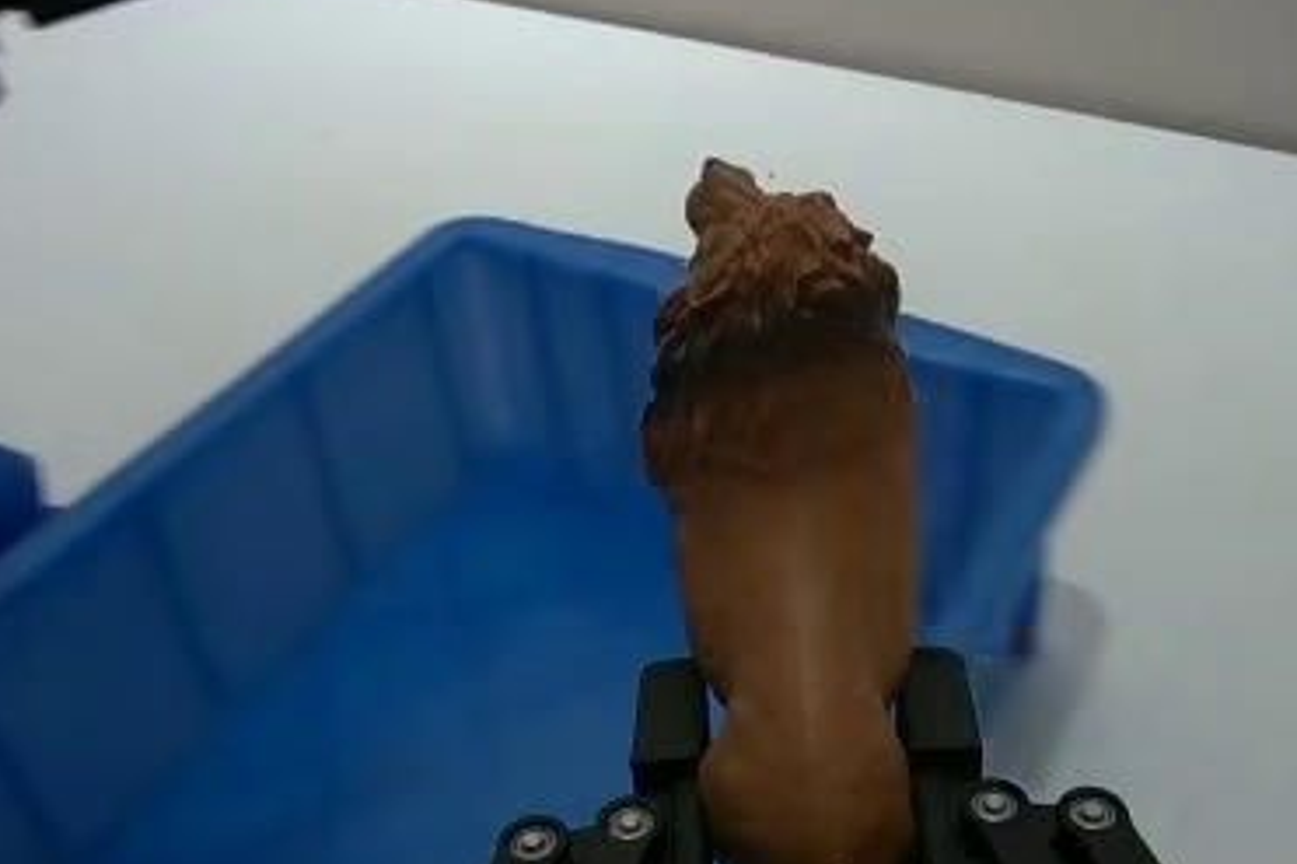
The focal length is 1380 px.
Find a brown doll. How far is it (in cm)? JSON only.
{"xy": [777, 456], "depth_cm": 16.0}
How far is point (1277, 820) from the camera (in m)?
0.291
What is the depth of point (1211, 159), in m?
0.502
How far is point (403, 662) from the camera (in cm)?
33.0
